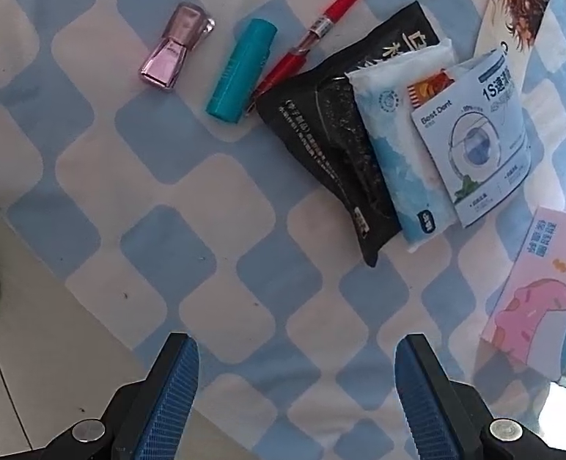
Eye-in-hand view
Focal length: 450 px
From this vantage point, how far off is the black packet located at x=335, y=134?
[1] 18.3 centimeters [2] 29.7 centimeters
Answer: 2
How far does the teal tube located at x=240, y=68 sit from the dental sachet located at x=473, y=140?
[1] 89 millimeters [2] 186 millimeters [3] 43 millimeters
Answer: 2
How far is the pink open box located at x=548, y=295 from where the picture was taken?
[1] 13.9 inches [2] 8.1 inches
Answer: 1
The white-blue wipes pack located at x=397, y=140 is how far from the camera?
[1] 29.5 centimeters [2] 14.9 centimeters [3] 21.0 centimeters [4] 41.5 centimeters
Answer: 1
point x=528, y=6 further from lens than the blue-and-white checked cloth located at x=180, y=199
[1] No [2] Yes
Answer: 2
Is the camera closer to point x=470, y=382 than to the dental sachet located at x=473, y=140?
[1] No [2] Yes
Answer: 1
